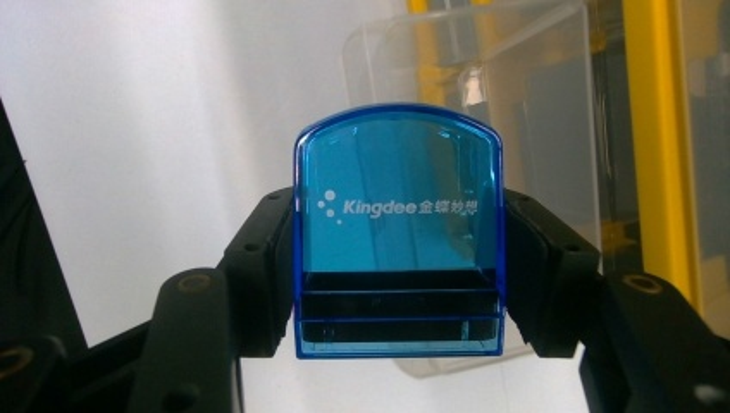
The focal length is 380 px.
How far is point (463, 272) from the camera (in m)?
0.086
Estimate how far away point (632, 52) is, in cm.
11.3
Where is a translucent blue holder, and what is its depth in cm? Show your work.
Location: (398, 209)
Opposite edges: (399, 105), (399, 355)
Apparent size = 355 - 105 = 250 px
Real size: about 5.6 cm
Depth = focal length * real size / apparent size = 380 * 5.6 / 250 = 8.5 cm
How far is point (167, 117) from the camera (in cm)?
28.9
